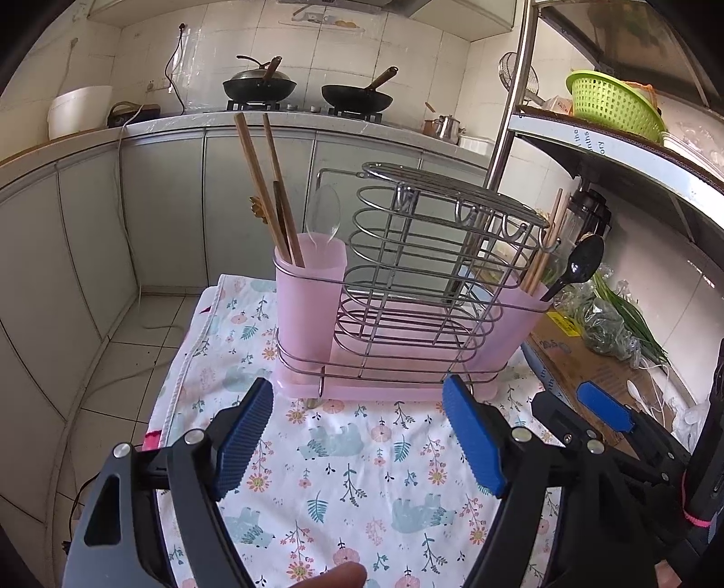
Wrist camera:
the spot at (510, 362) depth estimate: 39.4 centimetres.
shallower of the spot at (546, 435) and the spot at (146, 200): The spot at (546, 435).
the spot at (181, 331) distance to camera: 93.2 centimetres.
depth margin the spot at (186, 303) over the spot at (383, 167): 87.3 centimetres.
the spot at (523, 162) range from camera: 85.7 centimetres.
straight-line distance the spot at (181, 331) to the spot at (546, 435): 115.5 centimetres.
